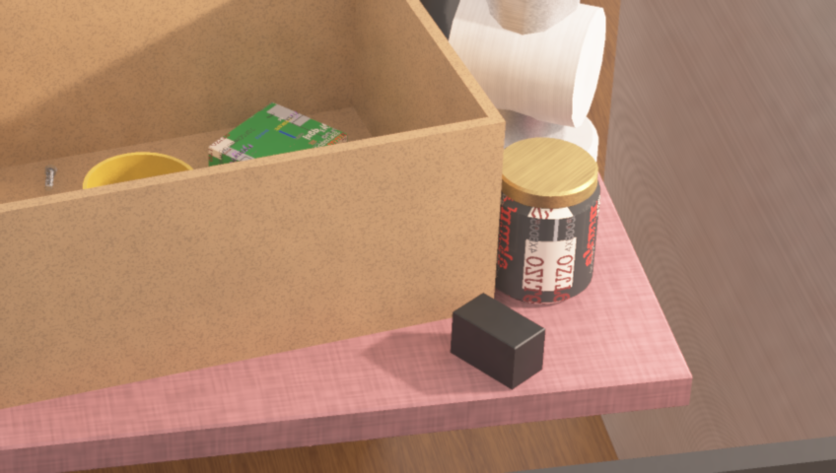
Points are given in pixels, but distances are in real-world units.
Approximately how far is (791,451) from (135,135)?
0.761 metres

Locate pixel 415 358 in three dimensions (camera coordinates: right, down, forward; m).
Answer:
(-0.002, 0.090, 1.922)

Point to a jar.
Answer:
[546,221]

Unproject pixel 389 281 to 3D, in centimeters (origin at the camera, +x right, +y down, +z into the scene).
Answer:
(-2.1, 3.3, 192.0)

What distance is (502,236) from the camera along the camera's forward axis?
6.410 ft

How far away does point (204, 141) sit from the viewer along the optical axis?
7.010 feet

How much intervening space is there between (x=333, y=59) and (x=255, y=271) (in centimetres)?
33.3

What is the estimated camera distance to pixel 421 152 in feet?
6.107

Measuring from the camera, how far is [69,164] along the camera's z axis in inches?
82.81

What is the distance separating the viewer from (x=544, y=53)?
2.013 m

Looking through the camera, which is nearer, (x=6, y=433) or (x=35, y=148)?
(x=6, y=433)

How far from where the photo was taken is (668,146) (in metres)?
2.931

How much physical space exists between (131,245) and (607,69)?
2.268 m

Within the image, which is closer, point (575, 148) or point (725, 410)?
point (575, 148)

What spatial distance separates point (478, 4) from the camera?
2.036m

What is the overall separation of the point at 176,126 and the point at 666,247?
975 millimetres

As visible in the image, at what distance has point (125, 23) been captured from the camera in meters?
2.059

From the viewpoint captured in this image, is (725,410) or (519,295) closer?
(519,295)
